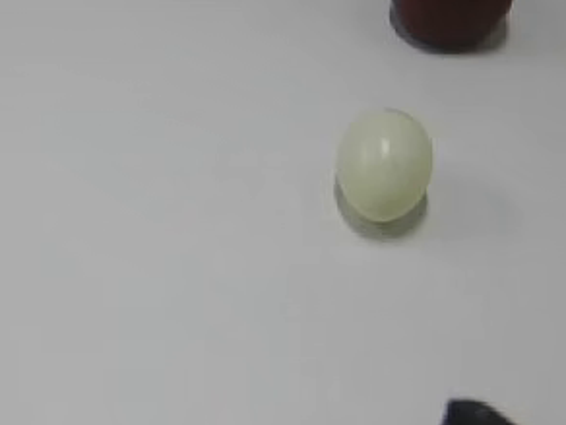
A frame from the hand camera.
<question>How far is the surface at [4, 63] from where the picture was taken?</question>
<answer>56.6 centimeters</answer>
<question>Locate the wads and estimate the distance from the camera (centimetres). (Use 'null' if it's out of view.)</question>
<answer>null</answer>
<question>How far away does the surface at [68, 125] sit from the point where this was shot?</question>
<answer>53.2 centimeters</answer>
